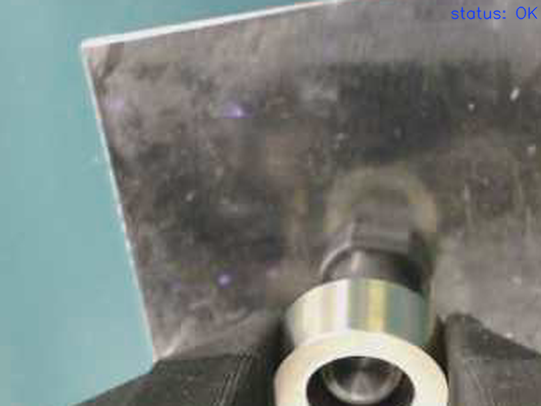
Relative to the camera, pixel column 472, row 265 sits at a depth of 8 inches.
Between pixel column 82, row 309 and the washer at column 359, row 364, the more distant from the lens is pixel column 82, row 309.
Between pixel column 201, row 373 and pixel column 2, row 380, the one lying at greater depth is pixel column 2, row 380.
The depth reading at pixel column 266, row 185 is 8 inches.
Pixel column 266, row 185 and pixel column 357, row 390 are 2 inches apart.
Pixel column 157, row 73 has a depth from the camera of 8 inches.
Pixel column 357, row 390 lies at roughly 7 inches from the camera.
